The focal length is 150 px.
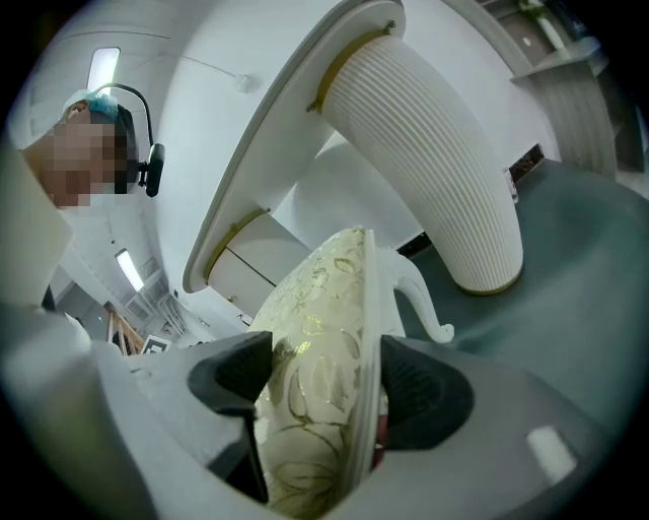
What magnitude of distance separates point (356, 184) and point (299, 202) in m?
0.313

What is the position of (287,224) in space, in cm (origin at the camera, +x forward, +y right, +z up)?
(88.6, -22.9, 20.1)

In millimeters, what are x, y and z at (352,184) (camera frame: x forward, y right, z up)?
(697, 128, 361)

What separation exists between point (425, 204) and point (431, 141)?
0.147m

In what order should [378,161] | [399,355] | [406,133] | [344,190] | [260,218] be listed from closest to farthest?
[399,355] → [406,133] → [378,161] → [260,218] → [344,190]

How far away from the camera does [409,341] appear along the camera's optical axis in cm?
6.2

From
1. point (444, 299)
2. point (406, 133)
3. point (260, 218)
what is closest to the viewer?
point (406, 133)

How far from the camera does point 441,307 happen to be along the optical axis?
41.3cm

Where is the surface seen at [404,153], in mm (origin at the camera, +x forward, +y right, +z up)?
(255, 158, 212)

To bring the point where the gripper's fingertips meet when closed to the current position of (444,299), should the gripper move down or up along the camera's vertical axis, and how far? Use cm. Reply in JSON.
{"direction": "down", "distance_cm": 7.9}

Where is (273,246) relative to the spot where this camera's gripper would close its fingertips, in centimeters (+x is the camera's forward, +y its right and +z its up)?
(42.8, -18.3, 9.7)

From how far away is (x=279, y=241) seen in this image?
0.559 m

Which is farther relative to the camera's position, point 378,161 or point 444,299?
point 444,299

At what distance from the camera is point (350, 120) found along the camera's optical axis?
0.257 m

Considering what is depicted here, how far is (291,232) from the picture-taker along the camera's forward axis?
0.911 metres

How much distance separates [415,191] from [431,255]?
0.396 meters

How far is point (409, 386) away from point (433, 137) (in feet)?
1.182

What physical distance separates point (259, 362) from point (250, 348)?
0.013 m

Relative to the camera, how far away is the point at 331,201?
2.512 feet

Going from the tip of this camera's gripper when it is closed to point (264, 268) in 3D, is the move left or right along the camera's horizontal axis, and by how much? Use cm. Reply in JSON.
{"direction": "left", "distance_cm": 20.5}

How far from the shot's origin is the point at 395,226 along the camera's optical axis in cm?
78.0

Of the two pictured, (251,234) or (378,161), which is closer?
(378,161)

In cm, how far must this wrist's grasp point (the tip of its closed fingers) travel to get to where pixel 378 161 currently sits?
37.3

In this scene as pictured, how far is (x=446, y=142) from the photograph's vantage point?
0.664 feet

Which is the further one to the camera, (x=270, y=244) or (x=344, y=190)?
(x=344, y=190)

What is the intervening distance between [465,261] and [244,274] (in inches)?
27.33

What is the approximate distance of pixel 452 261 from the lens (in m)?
0.393
